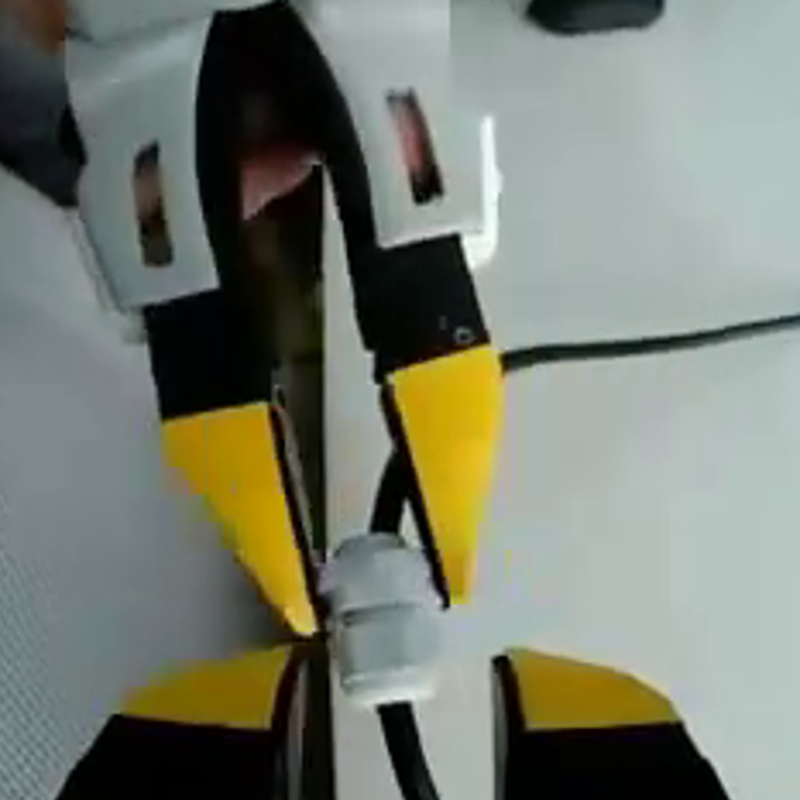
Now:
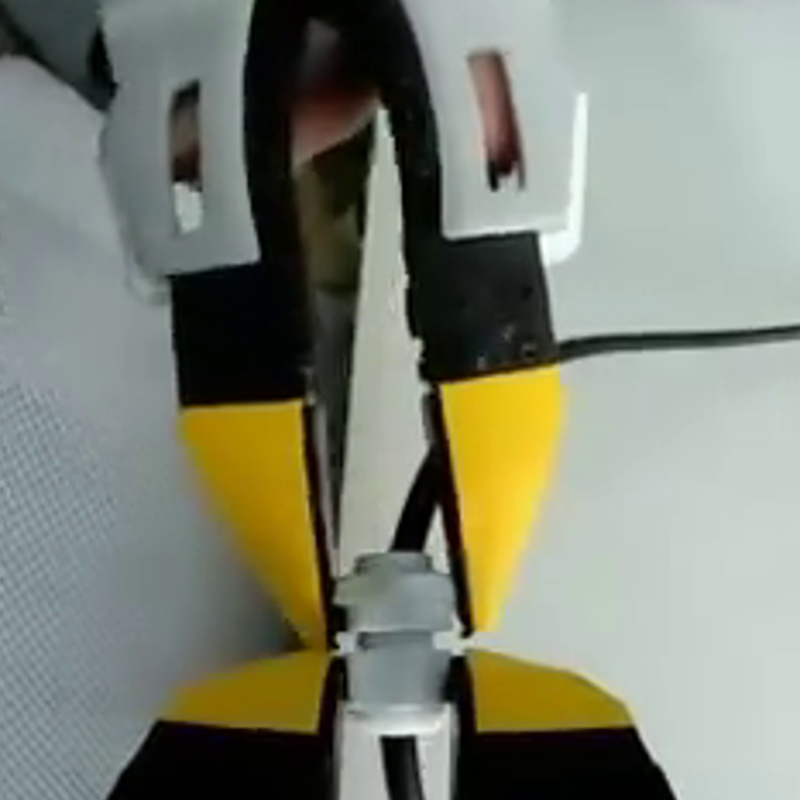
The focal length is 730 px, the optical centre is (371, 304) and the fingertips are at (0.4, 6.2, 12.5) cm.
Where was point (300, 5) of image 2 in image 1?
[239, 73]
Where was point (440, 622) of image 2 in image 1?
[418, 595]
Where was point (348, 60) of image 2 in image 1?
[284, 119]
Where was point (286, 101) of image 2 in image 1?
[235, 156]
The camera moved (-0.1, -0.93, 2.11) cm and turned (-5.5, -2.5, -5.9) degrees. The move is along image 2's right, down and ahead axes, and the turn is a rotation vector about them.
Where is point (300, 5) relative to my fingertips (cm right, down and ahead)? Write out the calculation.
Same point in image 1: (239, 73)
Lens distortion: too large to triangulate
Estimated depth ≈ 13.4 cm
Right of the camera ≈ -1.4 cm
Down from the camera ≈ -5.9 cm
From the fingertips = (right, down, depth) - fingertips = (-1.4, -5.9, 13.4) - (0.4, 6.2, 12.5) = (-1.8, -12.1, 0.9) cm
Between the fingers? no
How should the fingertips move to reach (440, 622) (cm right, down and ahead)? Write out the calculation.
Same point in image 1: (418, 595)
Lens distortion: significant, but it mostly cancels in the depth
Corrected for the turn = (418, 595) rotated by (5.5, 2.5, 5.9) degrees = (422, 522)
Shift in y = 522 - 622 = -100 px
Pixels from centre = 522 - 304 = 218 px
Depth = (focal length · move down - pixels from centre · move ahead) / shift = (730 · (-0.93) - 218 · 2.11) / (-100) = (-678.9 - 459.98) / (-100) = -1138.88 / (-100) = 11.4 cm
Right of the camera ≈ 1.2 cm
Down from the camera ≈ 5.3 cm
From the fingertips = (right, down, depth) - fingertips = (1.2, 5.3, 11.4) - (0.4, 6.2, 12.5) = (0.8, -0.9, -1.1) cm
Between the fingers? yes
